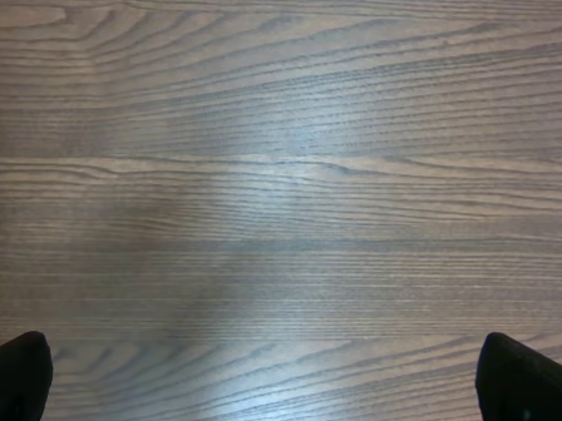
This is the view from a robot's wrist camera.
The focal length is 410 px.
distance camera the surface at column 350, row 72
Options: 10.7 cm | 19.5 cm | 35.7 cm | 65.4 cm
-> 35.7 cm
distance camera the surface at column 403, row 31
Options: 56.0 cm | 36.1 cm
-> 36.1 cm
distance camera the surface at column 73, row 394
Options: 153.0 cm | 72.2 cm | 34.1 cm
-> 34.1 cm
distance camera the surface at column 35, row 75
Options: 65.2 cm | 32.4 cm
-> 32.4 cm
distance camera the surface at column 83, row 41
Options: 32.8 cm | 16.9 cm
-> 32.8 cm
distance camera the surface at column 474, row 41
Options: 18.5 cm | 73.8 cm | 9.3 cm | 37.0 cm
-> 37.0 cm
